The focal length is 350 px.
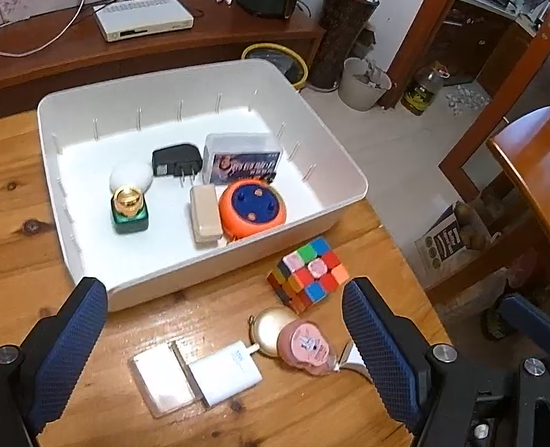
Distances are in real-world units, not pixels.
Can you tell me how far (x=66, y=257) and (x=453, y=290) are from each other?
0.934 meters

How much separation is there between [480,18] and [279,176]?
2122 mm

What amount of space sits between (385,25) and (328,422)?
69.70 inches

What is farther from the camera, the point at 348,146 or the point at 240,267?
the point at 348,146

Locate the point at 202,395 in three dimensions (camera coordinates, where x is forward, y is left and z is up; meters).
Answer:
(0.278, 0.058, -0.154)

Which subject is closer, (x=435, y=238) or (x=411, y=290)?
(x=411, y=290)

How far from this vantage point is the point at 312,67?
158.5 centimetres

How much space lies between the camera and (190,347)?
317mm

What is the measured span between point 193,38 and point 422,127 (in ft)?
4.491

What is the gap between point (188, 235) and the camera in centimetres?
37.4

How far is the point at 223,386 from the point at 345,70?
5.358 feet

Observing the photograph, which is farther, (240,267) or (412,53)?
(412,53)

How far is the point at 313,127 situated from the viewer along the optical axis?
0.417 m

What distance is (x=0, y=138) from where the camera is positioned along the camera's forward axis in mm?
352

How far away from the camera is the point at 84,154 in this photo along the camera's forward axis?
381mm

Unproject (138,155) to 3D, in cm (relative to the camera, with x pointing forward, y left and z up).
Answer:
(40.6, 16.9, 8.4)

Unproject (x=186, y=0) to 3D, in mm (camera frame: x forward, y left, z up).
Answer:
(1192, 340, 914)

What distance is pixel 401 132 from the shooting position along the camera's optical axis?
5.677ft

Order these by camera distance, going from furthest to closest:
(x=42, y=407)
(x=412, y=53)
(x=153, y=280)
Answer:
(x=412, y=53)
(x=153, y=280)
(x=42, y=407)

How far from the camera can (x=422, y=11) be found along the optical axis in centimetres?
131.9

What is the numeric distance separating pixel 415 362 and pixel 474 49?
2.618 m

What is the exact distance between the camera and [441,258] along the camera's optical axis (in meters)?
1.212

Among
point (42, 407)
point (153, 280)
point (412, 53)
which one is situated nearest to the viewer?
point (42, 407)
